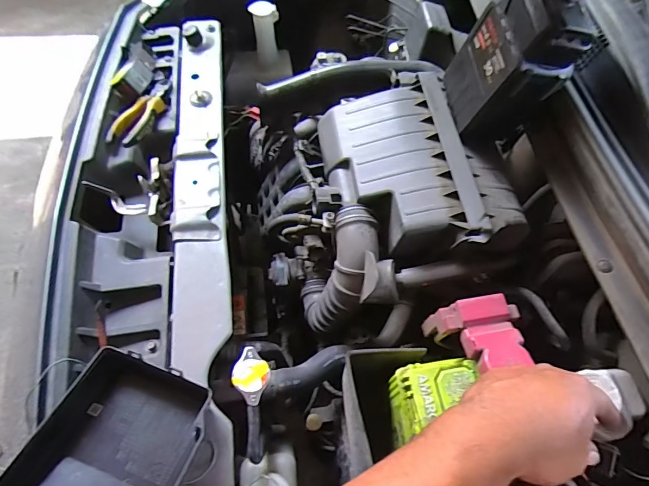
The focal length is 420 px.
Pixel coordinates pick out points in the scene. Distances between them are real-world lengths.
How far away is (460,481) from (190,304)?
15.31 inches

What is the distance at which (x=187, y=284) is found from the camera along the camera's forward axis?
1.800 ft

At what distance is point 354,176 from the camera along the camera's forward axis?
0.547 metres

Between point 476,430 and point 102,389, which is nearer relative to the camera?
point 476,430

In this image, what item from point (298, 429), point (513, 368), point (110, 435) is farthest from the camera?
point (298, 429)

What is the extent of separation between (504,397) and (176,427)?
341 mm

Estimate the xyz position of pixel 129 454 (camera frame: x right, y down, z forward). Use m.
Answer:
(-0.205, 0.223, 0.438)

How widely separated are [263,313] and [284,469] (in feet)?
1.117

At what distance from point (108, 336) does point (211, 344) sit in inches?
4.95

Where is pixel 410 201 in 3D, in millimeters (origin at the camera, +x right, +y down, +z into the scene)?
(106, -51, 508)

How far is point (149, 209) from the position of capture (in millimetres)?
601

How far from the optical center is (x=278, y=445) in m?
0.581

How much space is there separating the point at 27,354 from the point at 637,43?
2.674 feet

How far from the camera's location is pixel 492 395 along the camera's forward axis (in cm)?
31.5

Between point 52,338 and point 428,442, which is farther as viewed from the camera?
point 52,338

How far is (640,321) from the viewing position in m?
0.425

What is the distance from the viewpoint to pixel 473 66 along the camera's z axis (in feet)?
1.668

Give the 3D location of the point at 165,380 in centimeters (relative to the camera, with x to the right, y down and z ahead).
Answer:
(-18.0, 15.6, 47.4)

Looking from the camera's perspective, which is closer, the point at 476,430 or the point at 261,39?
the point at 476,430

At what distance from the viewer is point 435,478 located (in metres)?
0.245

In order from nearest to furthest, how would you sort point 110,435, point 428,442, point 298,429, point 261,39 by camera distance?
point 428,442 → point 110,435 → point 298,429 → point 261,39

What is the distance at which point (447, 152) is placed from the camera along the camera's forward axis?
1.700 feet

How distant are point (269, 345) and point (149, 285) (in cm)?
18.6
